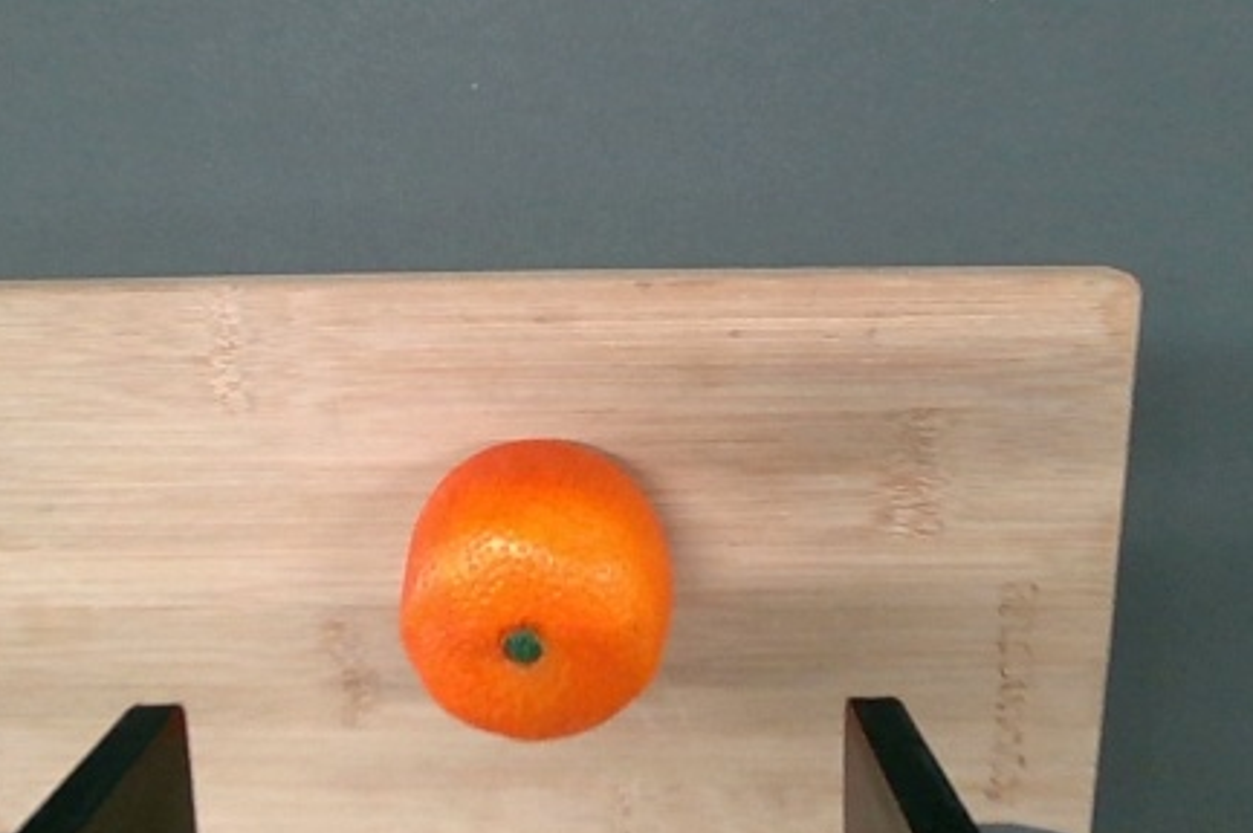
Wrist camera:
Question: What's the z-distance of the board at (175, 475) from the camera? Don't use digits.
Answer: twelve inches

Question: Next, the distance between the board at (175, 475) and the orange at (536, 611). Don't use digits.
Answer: five inches

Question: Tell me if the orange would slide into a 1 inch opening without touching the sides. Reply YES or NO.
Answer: NO

